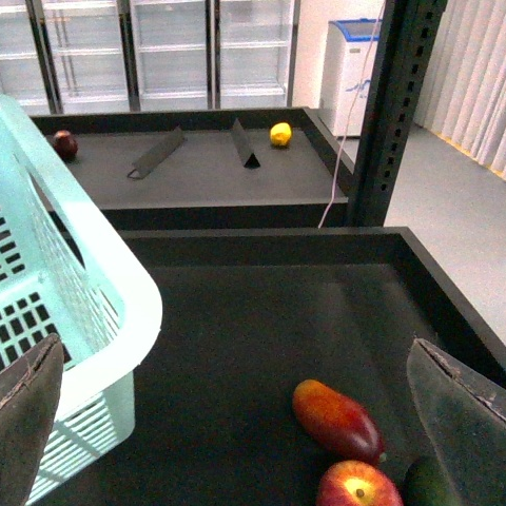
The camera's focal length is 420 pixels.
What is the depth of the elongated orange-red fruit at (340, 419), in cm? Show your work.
True size ≈ 6.4 cm
Edge pixels: (325, 448), (351, 399)
Size in pixels = √((351 − 325)² + (448 − 399)²) = 55 px
Distance = focal length × true size / size in pixels = 420 × 6.4 / 55 = 48.9 cm
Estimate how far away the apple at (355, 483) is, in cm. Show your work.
True size ≈ 6.8 cm
Edge pixels: (319, 483), (392, 483)
Size in pixels = 392 − 319 = 73 px
Distance = focal length × true size / size in pixels = 420 × 6.8 / 73 = 39.1 cm
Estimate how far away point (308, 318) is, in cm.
69.5
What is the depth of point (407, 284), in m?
0.75
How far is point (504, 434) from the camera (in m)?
0.07
